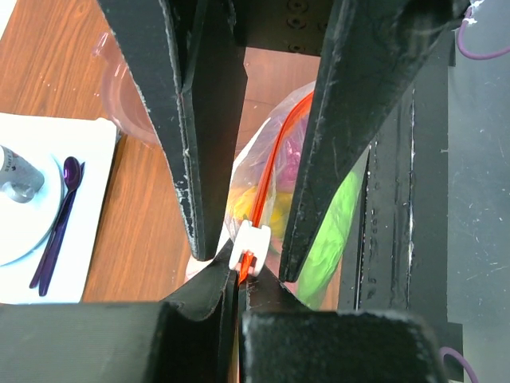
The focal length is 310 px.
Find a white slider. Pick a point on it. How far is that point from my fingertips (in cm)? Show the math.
Where the fingertips would meet: pixel (242, 245), depth ≈ 14.8 cm
White slider: pixel (253, 239), depth ≈ 9.9 cm
Ahead = object depth - fingertip depth = 9.9 - 14.8 = -4.9 cm
Right of the fingertips ≈ 0.6 cm
Down from the fingertips ≈ -1.0 cm
Straight-line distance = √(ahead² + right² + down²) = √((-4.9)² + 0.6² + (-1.0)²) = 5.0 cm
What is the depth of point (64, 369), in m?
0.030
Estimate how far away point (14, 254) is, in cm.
47.9
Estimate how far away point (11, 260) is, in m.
0.477
